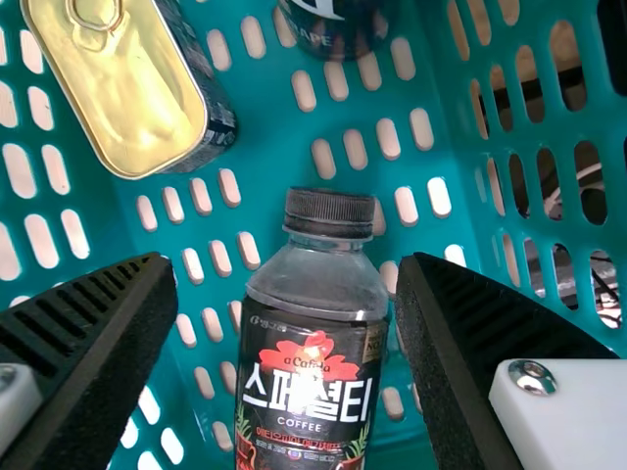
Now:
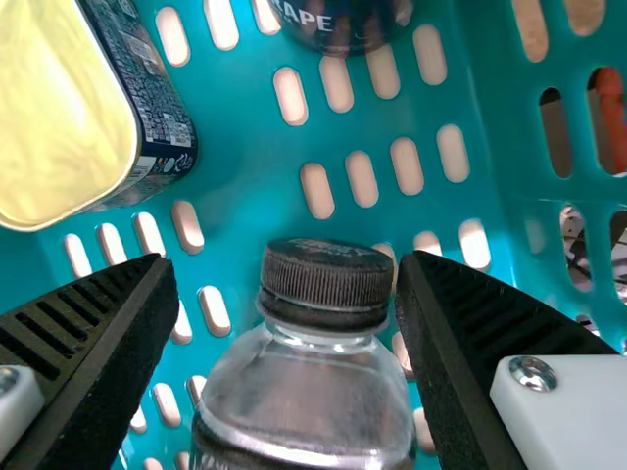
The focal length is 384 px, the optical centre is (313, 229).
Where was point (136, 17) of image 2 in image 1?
[195, 37]
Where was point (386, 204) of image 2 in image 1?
[373, 167]
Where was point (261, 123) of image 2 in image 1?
[282, 110]
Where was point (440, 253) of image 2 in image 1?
[414, 202]
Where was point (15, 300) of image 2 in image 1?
[107, 240]
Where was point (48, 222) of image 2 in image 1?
[148, 172]
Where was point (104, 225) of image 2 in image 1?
[167, 188]
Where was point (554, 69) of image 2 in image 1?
[474, 66]
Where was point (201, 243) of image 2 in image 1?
[238, 199]
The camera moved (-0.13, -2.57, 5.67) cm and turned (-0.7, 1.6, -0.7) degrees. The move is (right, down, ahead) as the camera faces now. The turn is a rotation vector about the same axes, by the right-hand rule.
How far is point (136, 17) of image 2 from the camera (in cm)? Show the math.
In image 1: (195, 37)
Lens distortion: small
Without the rotation = (195, 37) rotated by (0.7, -1.6, 0.7) degrees = (185, 28)
Disparity in x = 185 - 136 = 49 px
Pixels from centre = 185 - 313 = -128 px
Depth = (focal length · move right - pixels from centre · move ahead) / disparity = (384 · (-0.13) - (-128) · 5.67) / 49 = (-49.92 - (-725.76)) / 49 = 675.84 / 49 = 13.8 cm
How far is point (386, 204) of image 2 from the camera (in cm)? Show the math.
In image 1: (373, 167)
Lens distortion: small
Without the rotation = (373, 167) rotated by (0.7, -1.6, 0.7) degrees = (363, 163)
Disparity in y = 163 - 204 = -41 px
Pixels from centre = 163 - 229 = -66 px
Depth = (focal length · move down - pixels from centre · move ahead) / disparity = (384 · (-2.57) - (-66) · 5.67) / (-41) = (-986.88 - (-374.22)) / (-41) = -612.66 / (-41) = 14.9 cm
